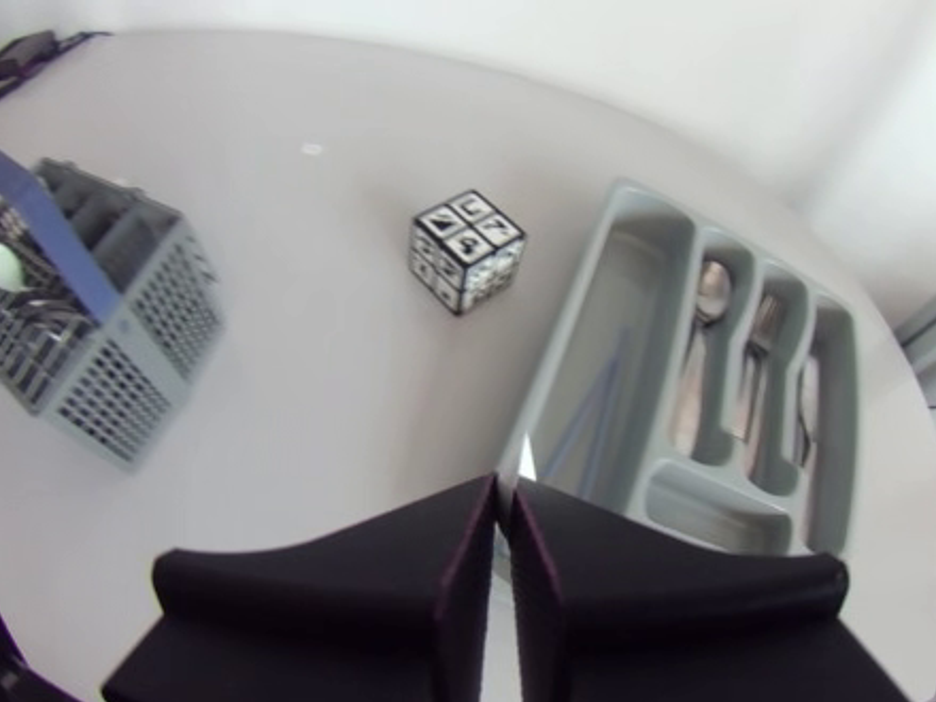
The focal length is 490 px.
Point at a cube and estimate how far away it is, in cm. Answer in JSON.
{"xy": [469, 241], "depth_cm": 33.5}
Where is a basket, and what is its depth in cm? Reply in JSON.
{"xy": [94, 341], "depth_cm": 18.4}
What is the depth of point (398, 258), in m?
0.391
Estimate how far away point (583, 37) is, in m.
0.528
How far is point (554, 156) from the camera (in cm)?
50.3
